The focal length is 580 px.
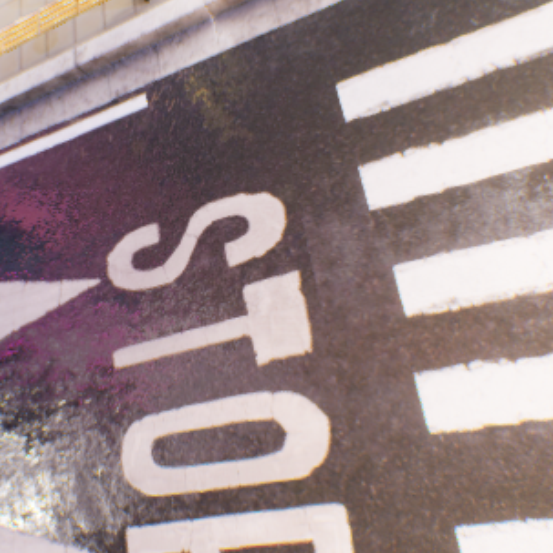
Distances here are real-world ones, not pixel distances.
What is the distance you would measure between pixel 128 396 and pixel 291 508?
1.42 metres

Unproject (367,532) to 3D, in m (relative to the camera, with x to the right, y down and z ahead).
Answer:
(0.49, 1.48, 3.74)

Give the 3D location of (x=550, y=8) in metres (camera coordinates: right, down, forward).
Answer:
(1.77, -1.80, 4.09)

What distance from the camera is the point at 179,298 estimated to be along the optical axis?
177 inches

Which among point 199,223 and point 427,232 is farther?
point 199,223

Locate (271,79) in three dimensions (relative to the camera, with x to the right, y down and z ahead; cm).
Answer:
(-6, -161, 468)

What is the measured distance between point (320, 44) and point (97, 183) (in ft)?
7.33

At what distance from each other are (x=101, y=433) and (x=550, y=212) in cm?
342

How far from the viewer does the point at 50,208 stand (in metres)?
5.15

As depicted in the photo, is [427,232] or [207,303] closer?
[427,232]

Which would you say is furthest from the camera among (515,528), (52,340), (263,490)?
(52,340)

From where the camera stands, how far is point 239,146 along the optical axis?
15.2 ft

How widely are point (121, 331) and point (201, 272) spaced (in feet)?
2.69

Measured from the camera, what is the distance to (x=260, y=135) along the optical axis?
4.59 m

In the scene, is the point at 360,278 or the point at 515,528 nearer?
the point at 515,528

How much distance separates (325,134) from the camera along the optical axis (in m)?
4.41

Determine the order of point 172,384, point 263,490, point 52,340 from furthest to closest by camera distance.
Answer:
point 52,340
point 172,384
point 263,490

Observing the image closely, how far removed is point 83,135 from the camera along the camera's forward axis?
17.2ft

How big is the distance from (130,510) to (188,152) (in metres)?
2.78

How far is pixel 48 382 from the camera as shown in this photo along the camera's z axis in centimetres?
471

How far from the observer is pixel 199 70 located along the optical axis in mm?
4945

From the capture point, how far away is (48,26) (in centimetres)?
546

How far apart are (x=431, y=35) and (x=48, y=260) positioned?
11.8 feet
